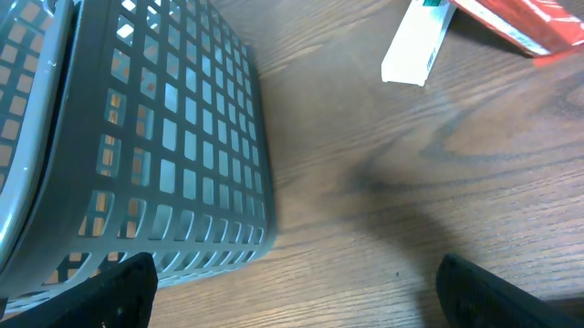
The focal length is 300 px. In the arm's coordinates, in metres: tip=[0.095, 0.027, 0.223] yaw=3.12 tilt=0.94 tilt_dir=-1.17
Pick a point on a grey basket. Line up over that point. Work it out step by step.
Grey basket: pixel (134, 169)
Spot straight below the gripper: (410, 275)
Offset right in the picture ≈ -0.124 m
Offset up in the picture ≈ 0.061 m
Picture right, in the arm's axes = (cos(yaw), sin(yaw)) = (cos(3.12), sin(3.12)) = (-1.000, 0.022)
Picture up, in the arm's axes = (-sin(yaw), cos(yaw)) = (-0.022, -1.000)
Move = offset right × picture right + offset up × picture up = -0.124 × (-1.000, 0.022) + 0.061 × (-0.022, -1.000) = (0.123, -0.064) m
New position = tip + move = (0.095, 0.027) + (0.123, -0.064) = (0.218, -0.037) m
Distance to move = √(0.123² + (-0.064)²) = 0.139 m
Lined up before the move (within 0.02 m)? 0.139 ≥ 0.02, so no
